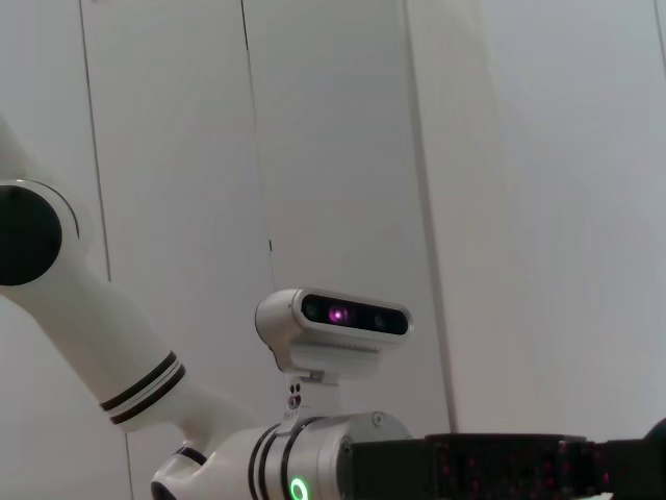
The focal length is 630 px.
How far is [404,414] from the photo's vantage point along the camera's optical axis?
4.660ft

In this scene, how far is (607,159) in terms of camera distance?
2.510 ft

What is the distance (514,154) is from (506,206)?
0.094 metres

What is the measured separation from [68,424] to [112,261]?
0.366 meters

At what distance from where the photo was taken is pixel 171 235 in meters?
1.418

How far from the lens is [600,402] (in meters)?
0.836

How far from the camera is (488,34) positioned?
1017 millimetres

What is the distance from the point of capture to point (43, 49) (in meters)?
1.427

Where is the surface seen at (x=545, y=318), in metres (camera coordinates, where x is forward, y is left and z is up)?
(0.952, -0.309, -0.099)

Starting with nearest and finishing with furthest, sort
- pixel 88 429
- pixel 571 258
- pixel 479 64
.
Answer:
1. pixel 571 258
2. pixel 479 64
3. pixel 88 429

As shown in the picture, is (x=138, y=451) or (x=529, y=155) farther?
(x=138, y=451)

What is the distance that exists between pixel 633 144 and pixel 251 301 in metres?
0.908

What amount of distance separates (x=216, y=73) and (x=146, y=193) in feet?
1.041

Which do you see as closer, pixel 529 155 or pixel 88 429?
pixel 529 155

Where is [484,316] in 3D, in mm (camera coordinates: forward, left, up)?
(1189, -272, -120)

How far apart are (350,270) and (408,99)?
41.8cm

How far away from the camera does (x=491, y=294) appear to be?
1142 mm

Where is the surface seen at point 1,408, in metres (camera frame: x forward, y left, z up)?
(1.383, 0.736, -0.340)

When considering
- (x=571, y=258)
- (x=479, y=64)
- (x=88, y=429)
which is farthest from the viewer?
(x=88, y=429)

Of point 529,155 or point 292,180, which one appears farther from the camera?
point 292,180

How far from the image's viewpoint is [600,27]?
74.5 cm

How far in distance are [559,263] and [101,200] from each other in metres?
1.000

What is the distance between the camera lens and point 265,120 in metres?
1.445
